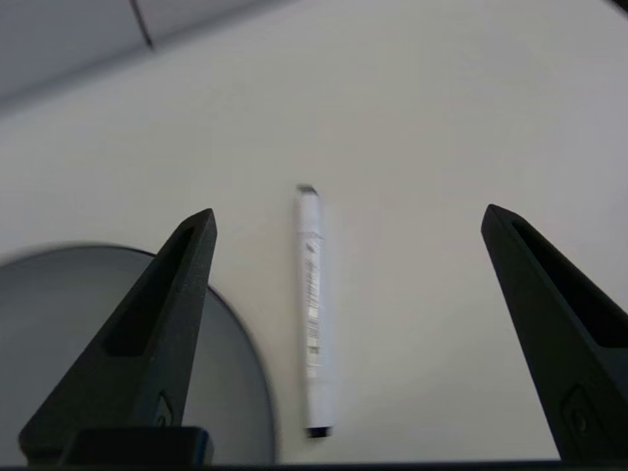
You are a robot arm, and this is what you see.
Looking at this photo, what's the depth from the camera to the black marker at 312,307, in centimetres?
26.2 cm.

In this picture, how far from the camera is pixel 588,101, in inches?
13.5 in.

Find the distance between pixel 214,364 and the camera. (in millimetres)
235 mm.

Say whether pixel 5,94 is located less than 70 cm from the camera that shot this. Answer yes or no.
Yes.

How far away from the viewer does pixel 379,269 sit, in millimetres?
275 mm.

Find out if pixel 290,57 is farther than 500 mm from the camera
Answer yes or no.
No.

